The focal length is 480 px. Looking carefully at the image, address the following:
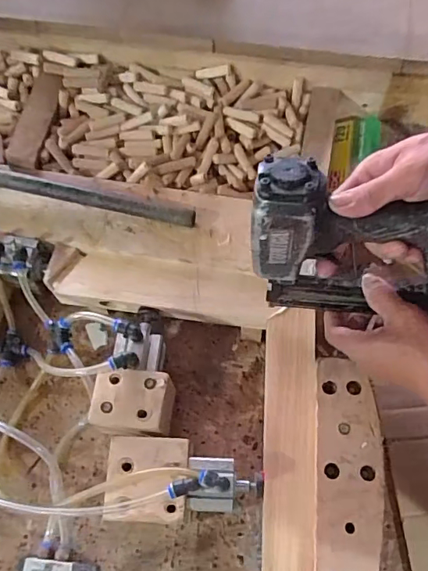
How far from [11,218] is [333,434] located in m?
0.464

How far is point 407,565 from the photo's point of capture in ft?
1.508

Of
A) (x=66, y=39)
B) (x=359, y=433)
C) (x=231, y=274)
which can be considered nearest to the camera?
(x=359, y=433)

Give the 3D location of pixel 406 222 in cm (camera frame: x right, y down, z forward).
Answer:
(16.7, -4.8, 42.6)

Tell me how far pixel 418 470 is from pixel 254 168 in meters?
0.421

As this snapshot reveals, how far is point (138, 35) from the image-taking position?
0.677 meters

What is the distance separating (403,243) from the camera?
432 mm

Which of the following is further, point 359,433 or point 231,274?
point 231,274

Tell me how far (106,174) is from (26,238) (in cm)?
13.3

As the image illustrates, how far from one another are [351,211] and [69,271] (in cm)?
34.3

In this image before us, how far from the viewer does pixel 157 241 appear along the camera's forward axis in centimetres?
59.2

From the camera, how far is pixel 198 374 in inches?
22.62

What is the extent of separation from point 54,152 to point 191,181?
18.6 centimetres

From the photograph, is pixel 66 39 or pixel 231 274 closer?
pixel 231 274

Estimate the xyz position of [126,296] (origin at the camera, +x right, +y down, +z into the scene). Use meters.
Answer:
(-0.103, 0.020, 0.572)

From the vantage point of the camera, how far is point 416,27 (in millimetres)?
654

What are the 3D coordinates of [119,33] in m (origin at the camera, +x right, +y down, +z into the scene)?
(-0.121, -0.315, 0.681)

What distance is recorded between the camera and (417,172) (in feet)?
1.301

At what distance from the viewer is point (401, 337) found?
0.428m

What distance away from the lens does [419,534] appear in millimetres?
470

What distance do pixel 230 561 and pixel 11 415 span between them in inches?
11.94

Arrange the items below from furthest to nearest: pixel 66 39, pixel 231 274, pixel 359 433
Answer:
pixel 66 39 > pixel 231 274 > pixel 359 433
